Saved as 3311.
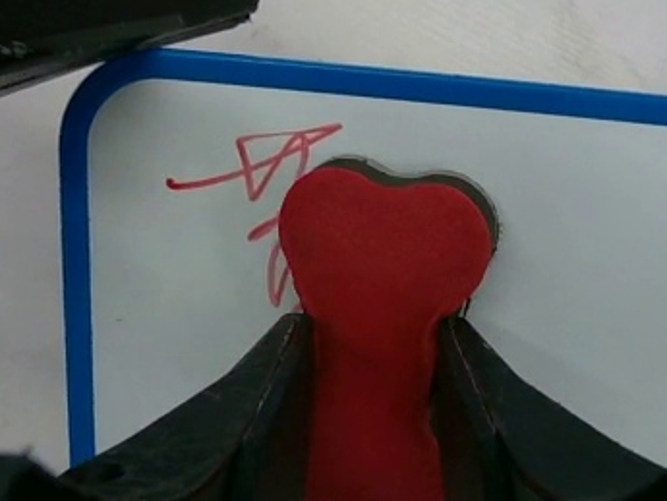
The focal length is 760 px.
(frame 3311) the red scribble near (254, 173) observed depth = 150 millimetres
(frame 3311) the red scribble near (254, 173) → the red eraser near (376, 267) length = 32 millimetres
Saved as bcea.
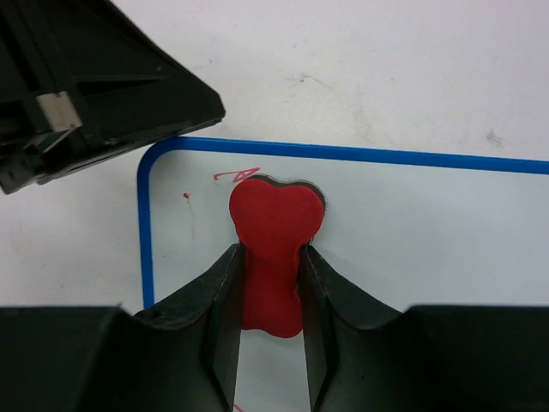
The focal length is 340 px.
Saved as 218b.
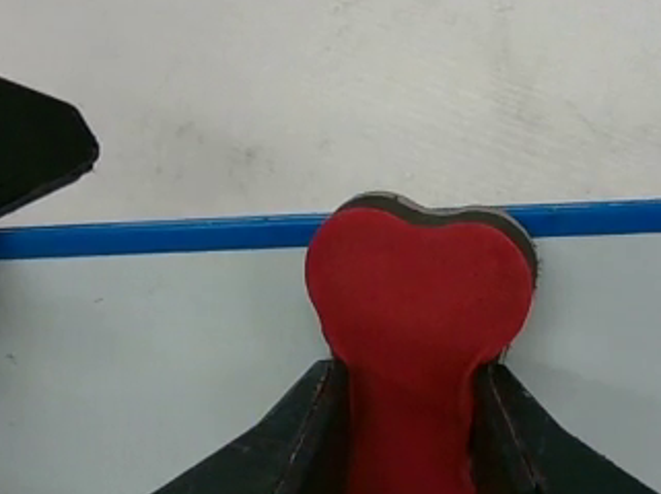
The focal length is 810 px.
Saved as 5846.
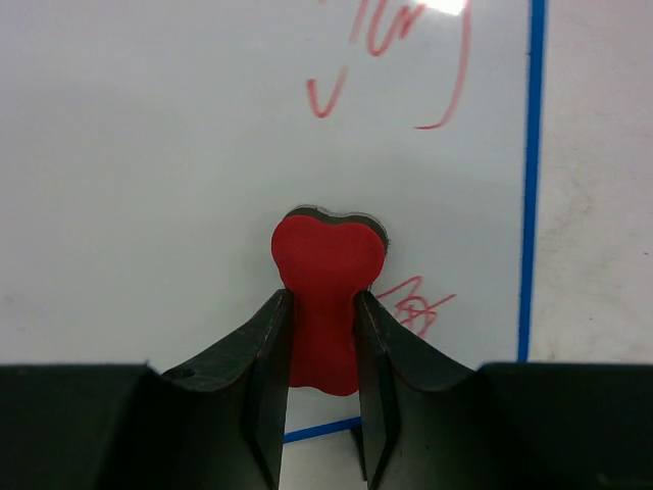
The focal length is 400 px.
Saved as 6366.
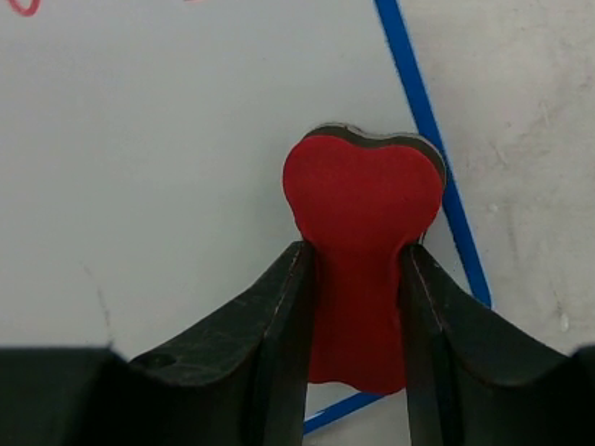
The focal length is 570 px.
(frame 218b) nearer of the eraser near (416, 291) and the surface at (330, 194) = the eraser near (416, 291)
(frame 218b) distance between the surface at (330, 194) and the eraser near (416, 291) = 184 millimetres
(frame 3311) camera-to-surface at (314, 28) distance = 316 millimetres
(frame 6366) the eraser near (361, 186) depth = 133 millimetres
